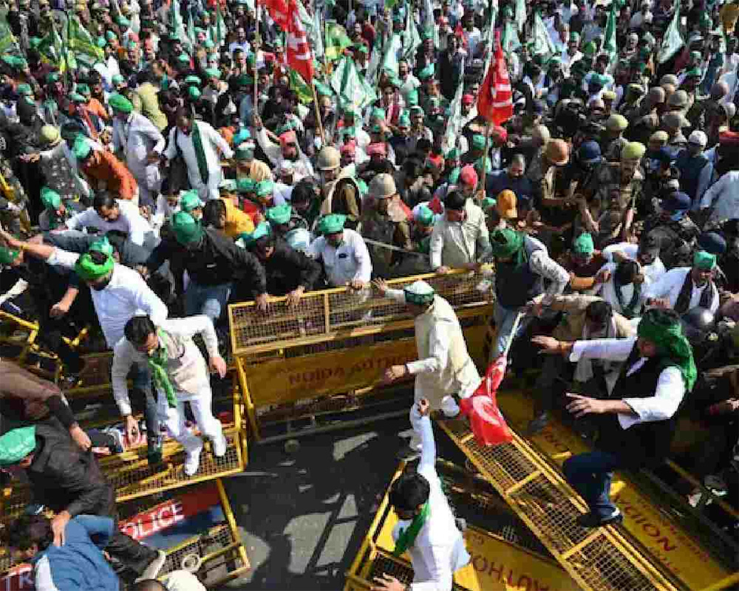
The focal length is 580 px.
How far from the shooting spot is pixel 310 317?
571 centimetres

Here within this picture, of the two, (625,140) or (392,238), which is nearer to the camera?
(392,238)

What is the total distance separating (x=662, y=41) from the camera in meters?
13.8

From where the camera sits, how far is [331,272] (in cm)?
600

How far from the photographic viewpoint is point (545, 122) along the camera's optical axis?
34.5 ft

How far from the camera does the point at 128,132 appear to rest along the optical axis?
27.1 feet

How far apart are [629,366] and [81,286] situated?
512 centimetres

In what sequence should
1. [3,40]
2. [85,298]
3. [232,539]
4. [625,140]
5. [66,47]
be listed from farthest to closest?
[66,47]
[3,40]
[625,140]
[85,298]
[232,539]

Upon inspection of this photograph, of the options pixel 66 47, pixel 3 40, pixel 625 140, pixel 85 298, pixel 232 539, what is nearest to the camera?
pixel 232 539

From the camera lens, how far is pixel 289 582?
195 inches

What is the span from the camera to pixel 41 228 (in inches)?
283

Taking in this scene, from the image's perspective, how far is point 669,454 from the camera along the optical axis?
519 centimetres

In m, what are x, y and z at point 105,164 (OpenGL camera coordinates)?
(-3.27, 1.63, -7.15)

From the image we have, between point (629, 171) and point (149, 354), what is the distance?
231 inches

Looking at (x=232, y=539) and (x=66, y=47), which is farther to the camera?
(x=66, y=47)

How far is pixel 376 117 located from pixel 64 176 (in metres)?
4.98

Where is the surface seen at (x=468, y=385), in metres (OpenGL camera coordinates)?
(0.92, -0.85, -5.40)

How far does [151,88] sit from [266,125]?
2218mm

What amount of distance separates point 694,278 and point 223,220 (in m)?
4.66

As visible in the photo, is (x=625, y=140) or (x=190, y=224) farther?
(x=625, y=140)

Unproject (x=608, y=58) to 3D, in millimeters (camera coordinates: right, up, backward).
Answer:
(5235, 5186, -12633)

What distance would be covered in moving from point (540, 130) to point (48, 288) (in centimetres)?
666

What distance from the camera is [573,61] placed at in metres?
13.8
